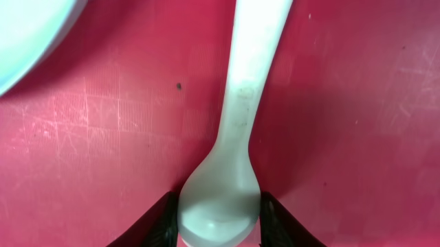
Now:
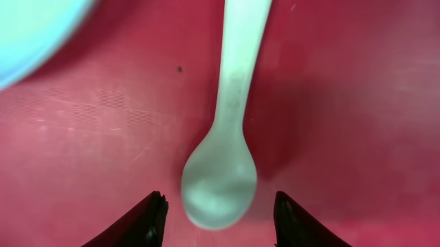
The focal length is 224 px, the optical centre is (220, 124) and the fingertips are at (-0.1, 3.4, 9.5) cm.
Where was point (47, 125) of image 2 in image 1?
[31, 147]
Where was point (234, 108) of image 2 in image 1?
[240, 127]
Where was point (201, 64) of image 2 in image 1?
[203, 80]
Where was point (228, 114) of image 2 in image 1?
[233, 134]
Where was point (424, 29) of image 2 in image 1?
out of view
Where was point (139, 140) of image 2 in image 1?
[133, 163]
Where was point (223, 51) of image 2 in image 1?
[229, 65]
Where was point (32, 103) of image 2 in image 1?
[15, 124]
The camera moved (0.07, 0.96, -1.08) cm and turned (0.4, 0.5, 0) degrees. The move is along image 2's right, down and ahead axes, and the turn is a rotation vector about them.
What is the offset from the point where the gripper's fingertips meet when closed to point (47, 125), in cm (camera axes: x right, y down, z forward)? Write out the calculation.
Match in image 1: (31, 147)
Lens distortion: small
With the camera's turn undone = (31, 147) rotated by (-0.4, -0.5, 0) degrees = (27, 149)
Shift in y = 149 - 125 = 24 px
Pixels from centre = 149 - 124 = 25 px
Depth = (focal length × move down - pixels from centre × move ahead) / shift = (224 × 0.96 - 25 × (-1.08)) / 24 = (215.04 - (-27)) / 24 = 242.04 / 24 = 10.1 cm
Right of the camera = (x - centre x) × depth / focal length = (47 - 220) × 10.1 / 224 = -7.8 cm
Down from the camera = (y - centre y) × depth / focal length = (125 - 124) × 10.1 / 224 = 0.0 cm
From the fingertips = (right, down, depth) - fingertips = (-7.8, 0.0, 10.1) - (-0.1, 3.4, 9.5) = (-7.7, -3.4, 0.6) cm
Is that point where the fingertips would close? no
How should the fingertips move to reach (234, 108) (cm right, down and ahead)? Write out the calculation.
Match in image 1: (240, 127)
Lens distortion: small
With the camera's turn undone = (240, 127) rotated by (-0.4, -0.5, 0) degrees = (238, 129)
Shift in y = 129 - 108 = 21 px
Pixels from centre = 129 - 124 = 5 px
Depth = (focal length × move down - pixels from centre × move ahead) / shift = (224 × 0.96 - 5 × (-1.08)) / 21 = (215.04 - (-5.4)) / 21 = 220.44 / 21 = 10.5 cm
Right of the camera = (x - centre x) × depth / focal length = (234 - 220) × 10.5 / 224 = 0.7 cm
Down from the camera = (y - centre y) × depth / focal length = (108 - 124) × 10.5 / 224 = -0.8 cm
From the fingertips = (right, down, depth) - fingertips = (0.7, -0.8, 10.5) - (-0.1, 3.4, 9.5) = (0.8, -4.2, 1.0) cm
Is that point where the fingertips would close? no
